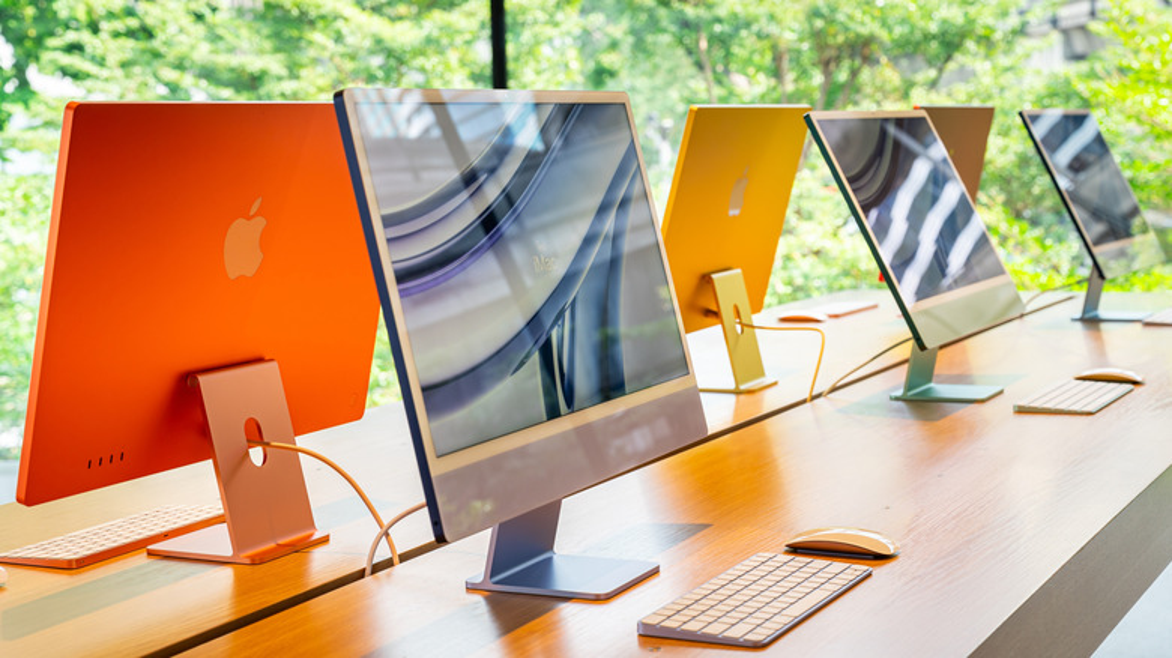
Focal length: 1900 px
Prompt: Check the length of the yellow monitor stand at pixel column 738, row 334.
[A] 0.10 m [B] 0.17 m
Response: B

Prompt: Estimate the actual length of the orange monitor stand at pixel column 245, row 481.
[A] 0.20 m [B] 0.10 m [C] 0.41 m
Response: A

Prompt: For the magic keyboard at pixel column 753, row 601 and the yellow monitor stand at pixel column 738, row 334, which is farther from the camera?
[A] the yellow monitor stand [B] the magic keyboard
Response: A

